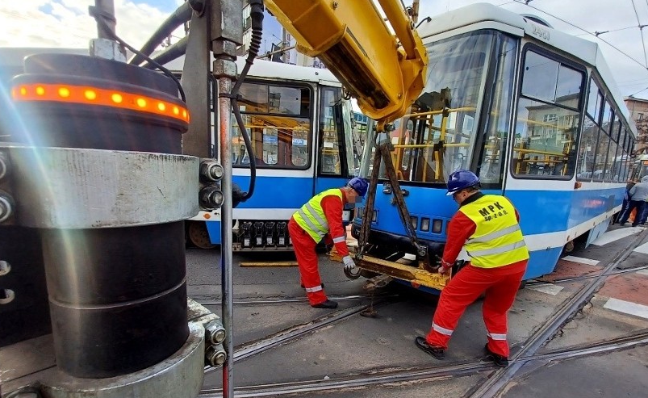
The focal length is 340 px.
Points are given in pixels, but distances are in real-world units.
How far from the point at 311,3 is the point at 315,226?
99.2 inches

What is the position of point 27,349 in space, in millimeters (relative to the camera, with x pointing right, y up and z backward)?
(-789, -400, -913)

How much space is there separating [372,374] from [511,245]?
1.68m

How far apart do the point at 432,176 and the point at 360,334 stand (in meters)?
1.91

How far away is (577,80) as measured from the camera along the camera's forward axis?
14.7 feet

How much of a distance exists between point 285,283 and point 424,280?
2.23 meters

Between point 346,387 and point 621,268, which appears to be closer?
point 346,387

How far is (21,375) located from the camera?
833 mm

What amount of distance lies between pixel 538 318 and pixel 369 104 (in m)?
3.30

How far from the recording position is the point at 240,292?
459 cm

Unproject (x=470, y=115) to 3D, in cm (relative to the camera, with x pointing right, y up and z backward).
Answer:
(158, 90, -373)

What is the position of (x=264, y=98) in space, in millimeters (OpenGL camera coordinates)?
(-964, 1627, -5589)

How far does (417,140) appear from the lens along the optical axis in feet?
13.8

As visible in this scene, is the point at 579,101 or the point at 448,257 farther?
the point at 579,101

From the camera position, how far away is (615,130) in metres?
7.33

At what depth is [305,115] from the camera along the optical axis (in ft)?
19.0

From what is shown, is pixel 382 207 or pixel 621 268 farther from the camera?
pixel 621 268

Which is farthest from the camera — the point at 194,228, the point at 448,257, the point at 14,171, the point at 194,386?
the point at 194,228

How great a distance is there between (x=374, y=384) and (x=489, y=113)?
115 inches

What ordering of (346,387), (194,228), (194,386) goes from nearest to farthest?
(194,386), (346,387), (194,228)

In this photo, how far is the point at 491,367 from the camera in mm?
3138

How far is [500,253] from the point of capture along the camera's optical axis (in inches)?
121

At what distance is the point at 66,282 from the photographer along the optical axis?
836 mm
